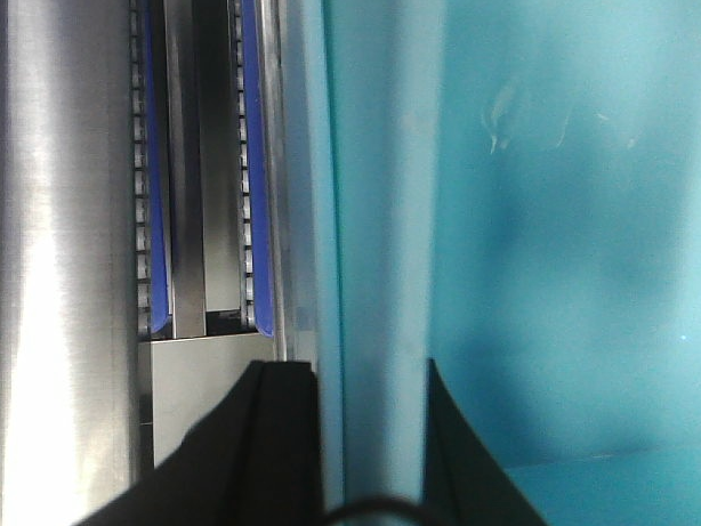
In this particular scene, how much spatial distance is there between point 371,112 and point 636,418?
0.648ft

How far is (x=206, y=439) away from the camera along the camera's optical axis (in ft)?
0.256

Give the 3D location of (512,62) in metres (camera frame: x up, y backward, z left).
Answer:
(0.070, -0.197, -0.056)

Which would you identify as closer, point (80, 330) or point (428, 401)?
point (428, 401)

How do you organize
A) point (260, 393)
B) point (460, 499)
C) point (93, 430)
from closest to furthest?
point (460, 499) → point (260, 393) → point (93, 430)

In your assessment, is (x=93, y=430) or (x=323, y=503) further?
(x=93, y=430)

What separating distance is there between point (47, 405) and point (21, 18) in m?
0.131

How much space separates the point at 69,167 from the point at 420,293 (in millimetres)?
163

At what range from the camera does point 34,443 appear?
0.611 ft

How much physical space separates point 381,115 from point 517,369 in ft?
0.543

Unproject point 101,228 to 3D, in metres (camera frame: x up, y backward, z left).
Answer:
(0.012, -0.195, 0.087)

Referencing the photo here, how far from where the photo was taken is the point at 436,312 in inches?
8.22

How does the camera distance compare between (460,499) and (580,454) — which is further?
(580,454)

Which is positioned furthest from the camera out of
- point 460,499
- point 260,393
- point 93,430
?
point 93,430

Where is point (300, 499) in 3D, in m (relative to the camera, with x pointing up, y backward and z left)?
(-0.029, -0.071, 0.006)

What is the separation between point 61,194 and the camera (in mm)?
191

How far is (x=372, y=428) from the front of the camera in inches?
3.12

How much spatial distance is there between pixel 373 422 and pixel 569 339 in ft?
0.512

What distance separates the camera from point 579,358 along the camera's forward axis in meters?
0.216

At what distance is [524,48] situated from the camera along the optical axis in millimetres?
196

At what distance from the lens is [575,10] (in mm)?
192

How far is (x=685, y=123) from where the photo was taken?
210mm

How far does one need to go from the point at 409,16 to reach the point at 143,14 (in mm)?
194
